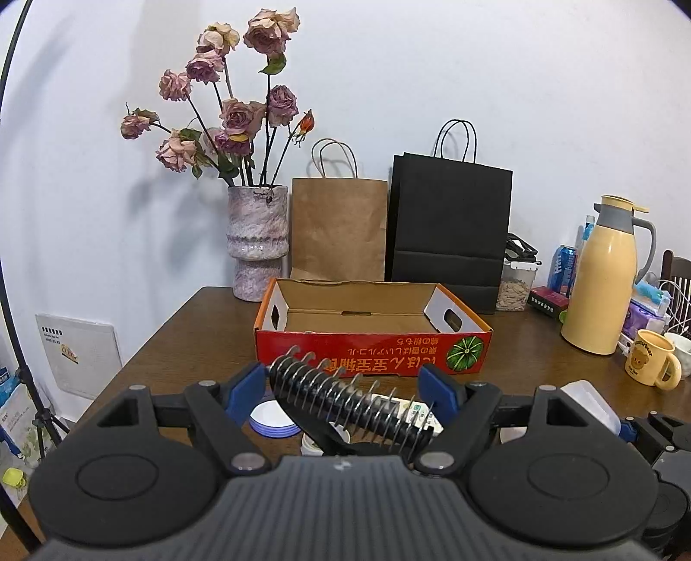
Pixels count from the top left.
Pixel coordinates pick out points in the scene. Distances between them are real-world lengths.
How far off is the spot at (178, 419) from the spot at (305, 141)? Answer: That's roughly 68.0 cm.
From this vantage point, how far off is the spot at (169, 493)? Answer: I'd estimate 4.4 cm.
In this picture, how far from the camera is the spot at (178, 419)? Answer: Roughly 8.6 cm.
Can you measure the spot at (450, 282) to the spot at (169, 493)? Answer: Roughly 66.1 cm.
Find out if the spot at (305, 141) is farther than 27 cm from the camera Answer: Yes
